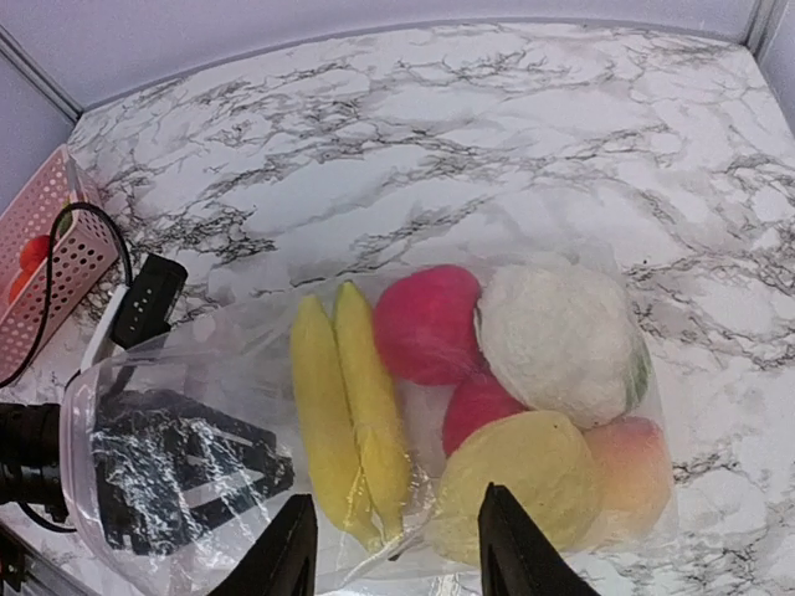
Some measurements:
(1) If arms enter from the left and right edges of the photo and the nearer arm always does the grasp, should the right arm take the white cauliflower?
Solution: yes
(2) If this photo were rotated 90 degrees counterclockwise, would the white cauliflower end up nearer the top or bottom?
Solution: top
